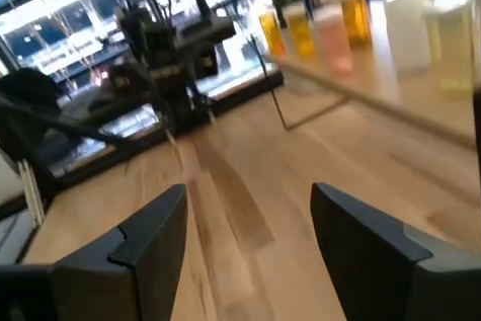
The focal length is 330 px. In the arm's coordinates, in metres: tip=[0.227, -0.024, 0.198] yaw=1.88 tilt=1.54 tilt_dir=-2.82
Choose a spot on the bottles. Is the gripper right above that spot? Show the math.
Bottles: pixel (328, 18)
Spot straight below the gripper: below the image
Offset right in the image ~ 0.097 m
Offset up in the image ~ 0.225 m
Image right, in the arm's axes = (cos(yaw), sin(yaw)) = (cos(1.88), sin(1.88)) = (-0.304, 0.953)
Image up, in the arm's axes = (-sin(yaw), cos(yaw)) = (-0.953, -0.304)
Move = offset right * image right + offset up * image up = 0.097 * (-0.304, 0.953) + 0.225 * (-0.953, -0.304) = (-0.244, 0.024) m
New position = tip + move = (0.227, -0.024) + (-0.244, 0.024) = (-0.017, 0.000) m
Distance to move = sqrt((-0.244)**2 + 0.024**2) = 0.245 m
Lined up (within 0.02 m)? 0.245 >= 0.02, so no
